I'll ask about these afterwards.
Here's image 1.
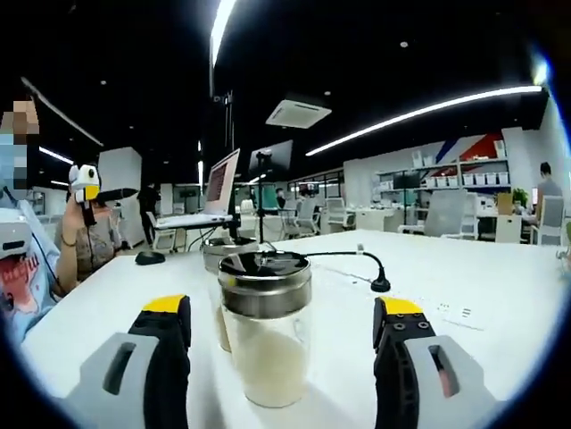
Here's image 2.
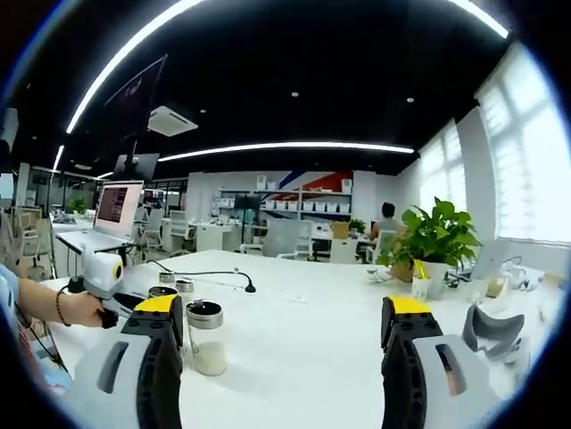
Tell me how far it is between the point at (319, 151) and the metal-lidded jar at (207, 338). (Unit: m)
4.88 meters
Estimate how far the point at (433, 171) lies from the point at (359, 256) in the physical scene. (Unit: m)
2.25 meters
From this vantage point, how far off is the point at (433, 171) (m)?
2.73 meters
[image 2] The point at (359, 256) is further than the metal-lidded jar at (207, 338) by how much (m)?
2.67 meters
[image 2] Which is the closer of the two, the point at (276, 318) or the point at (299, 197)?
The point at (276, 318)
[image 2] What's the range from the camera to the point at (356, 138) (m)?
3.37 meters
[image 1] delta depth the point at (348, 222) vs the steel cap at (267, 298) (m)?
3.43 meters
